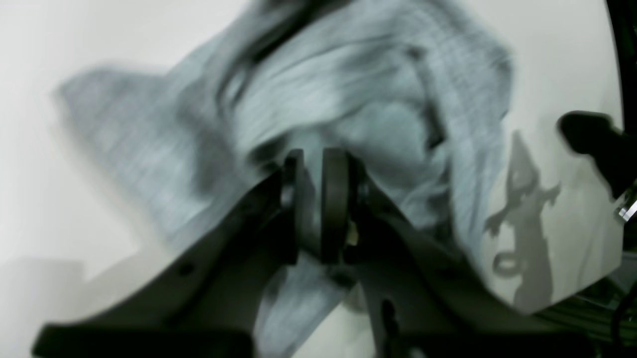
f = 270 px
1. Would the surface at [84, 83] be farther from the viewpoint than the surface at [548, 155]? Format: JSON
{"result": false}
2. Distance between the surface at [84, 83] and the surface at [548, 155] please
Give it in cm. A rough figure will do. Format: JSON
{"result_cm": 44}
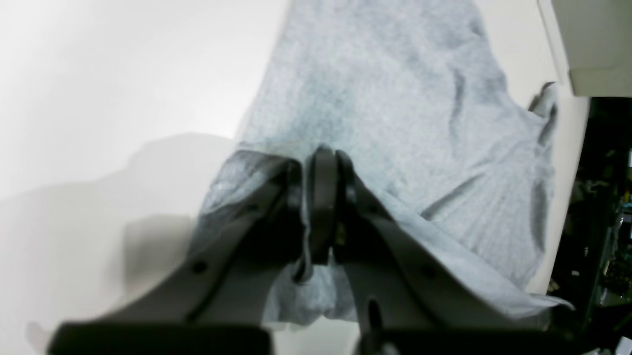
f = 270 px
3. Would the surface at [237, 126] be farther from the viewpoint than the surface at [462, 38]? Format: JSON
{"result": false}
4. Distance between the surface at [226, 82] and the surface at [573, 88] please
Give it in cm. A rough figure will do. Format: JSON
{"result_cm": 74}
